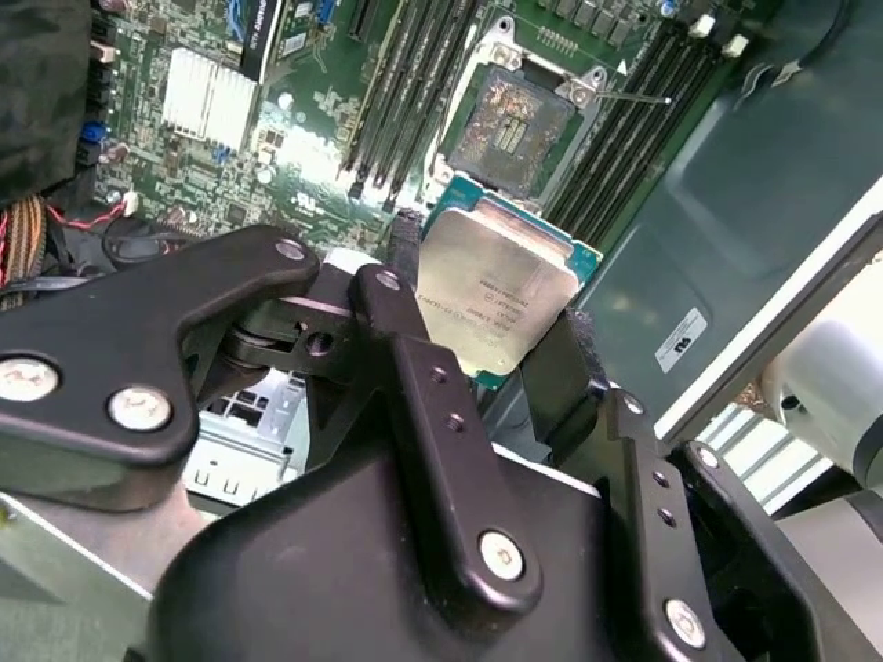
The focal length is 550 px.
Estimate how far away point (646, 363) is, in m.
0.265
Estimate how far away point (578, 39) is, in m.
0.279
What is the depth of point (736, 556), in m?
0.096
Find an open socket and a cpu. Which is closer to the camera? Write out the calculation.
Open socket: at (512, 126), depth ≈ 30.3 cm
Cpu: at (498, 291), depth ≈ 14.3 cm
Comparison: 14.3 < 30.3
Closer: cpu
